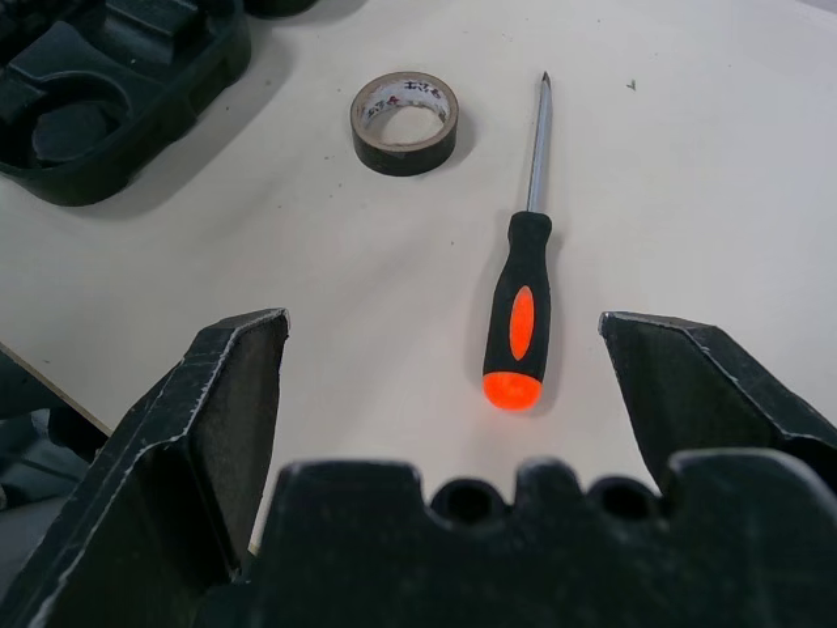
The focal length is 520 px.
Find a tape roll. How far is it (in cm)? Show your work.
Location: (396, 90)
Endpoints: (351, 124), (457, 124)
Apparent size = 457 − 351 = 106 px
Actual size ≈ 5.0 cm
Distance = focal length × actual size / apparent size = 520 × 5.0 / 106 = 24.5 cm
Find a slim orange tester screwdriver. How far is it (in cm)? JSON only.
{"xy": [518, 330], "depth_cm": 19.9}
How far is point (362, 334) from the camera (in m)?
0.210
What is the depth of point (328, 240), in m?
0.230
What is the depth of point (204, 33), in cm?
26.4
